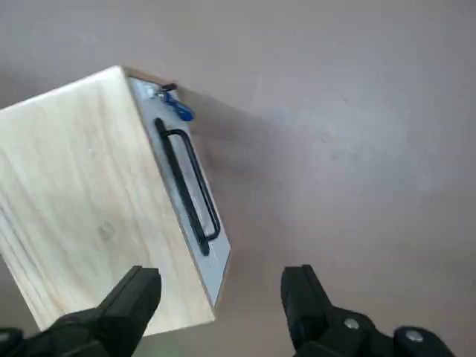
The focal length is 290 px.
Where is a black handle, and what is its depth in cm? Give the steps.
Location: (202, 239)
Edges: (171, 129), (211, 239)
Size in the image = √((211 − 171)² + (239 − 129)²) = 117 px
True size ≈ 17.4 cm
Depth = focal length × true size ÷ size in the image = 290 × 17.4 ÷ 117 = 43.1 cm
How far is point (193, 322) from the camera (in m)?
0.387
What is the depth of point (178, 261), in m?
0.370
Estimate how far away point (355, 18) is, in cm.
47.2
